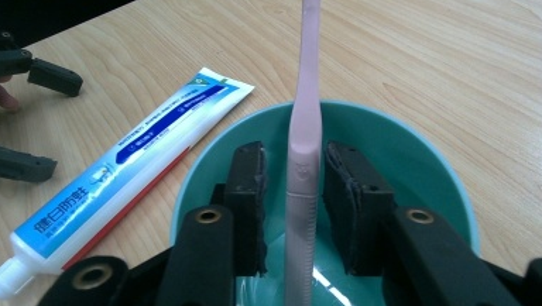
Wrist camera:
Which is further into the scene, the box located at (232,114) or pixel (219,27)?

I'd need a view that shows the box, and this one doesn't.

Report the depth value at pixel (35,126).

Around 10.8 inches.

If I'm looking through this camera, how far away is pixel (291,164)?

Around 3.7 inches.

how far pixel (325,105) from the pink toothbrush located at (304,121)

Around 0.7 inches.

Check whether the camera can see a teal cup. Answer yes or no.

Yes.

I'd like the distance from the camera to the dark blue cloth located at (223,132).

I don't see a dark blue cloth.

